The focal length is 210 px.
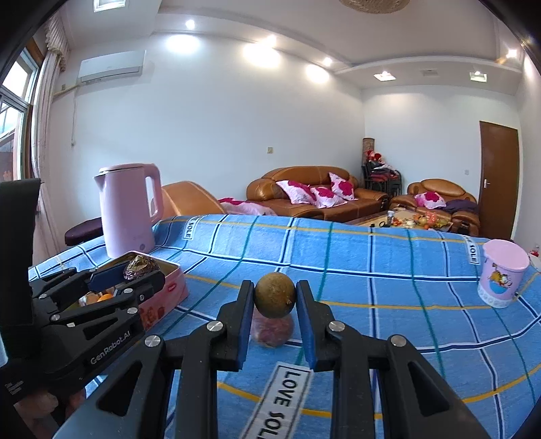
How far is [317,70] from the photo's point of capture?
2.765 m

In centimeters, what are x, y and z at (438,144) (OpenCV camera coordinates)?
(302.9, -161.1, 263.1)

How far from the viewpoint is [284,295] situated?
4.31 inches

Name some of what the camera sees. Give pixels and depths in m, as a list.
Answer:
- small brown round fruit [275,295]: 0.109 m

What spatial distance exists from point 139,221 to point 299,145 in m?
2.906

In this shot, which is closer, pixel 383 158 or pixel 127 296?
pixel 127 296

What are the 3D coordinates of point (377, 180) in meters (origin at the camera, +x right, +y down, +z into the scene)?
(1.896, -0.954, 3.347)

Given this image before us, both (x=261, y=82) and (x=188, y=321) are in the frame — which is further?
(x=261, y=82)

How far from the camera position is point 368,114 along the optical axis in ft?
11.893

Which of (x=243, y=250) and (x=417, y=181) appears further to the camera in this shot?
(x=417, y=181)

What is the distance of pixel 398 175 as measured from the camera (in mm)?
3275

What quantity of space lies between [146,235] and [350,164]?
396.6cm

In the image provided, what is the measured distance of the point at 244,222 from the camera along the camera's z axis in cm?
42.8

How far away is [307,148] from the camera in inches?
118.64

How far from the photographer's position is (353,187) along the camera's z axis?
316.3 cm

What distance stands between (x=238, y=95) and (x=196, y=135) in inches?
30.87

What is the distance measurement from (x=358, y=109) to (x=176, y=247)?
456.0cm

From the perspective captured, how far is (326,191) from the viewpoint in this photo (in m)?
2.574
